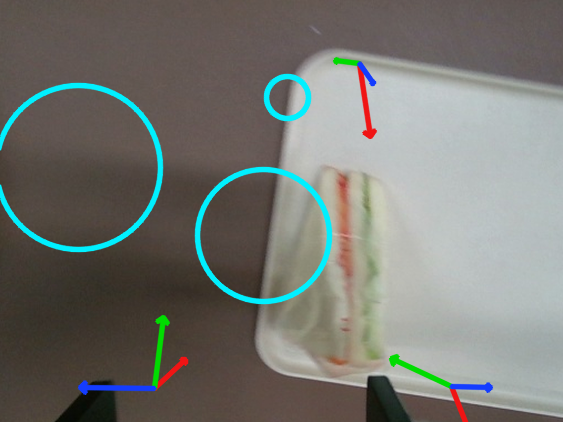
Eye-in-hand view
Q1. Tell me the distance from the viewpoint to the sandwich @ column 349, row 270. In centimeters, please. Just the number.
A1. 34.9

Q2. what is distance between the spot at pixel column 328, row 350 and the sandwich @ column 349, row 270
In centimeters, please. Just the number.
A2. 7.3

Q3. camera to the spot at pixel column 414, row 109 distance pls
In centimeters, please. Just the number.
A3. 32.9

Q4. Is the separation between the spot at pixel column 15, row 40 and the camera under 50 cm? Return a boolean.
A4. True

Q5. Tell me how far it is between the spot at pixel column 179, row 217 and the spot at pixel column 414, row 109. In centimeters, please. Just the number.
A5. 20.6

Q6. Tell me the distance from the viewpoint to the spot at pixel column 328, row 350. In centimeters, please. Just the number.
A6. 36.0

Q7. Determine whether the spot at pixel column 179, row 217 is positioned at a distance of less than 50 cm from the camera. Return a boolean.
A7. True

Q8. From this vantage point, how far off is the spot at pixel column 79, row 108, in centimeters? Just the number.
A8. 35.1

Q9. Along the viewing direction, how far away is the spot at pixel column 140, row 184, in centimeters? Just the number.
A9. 35.8

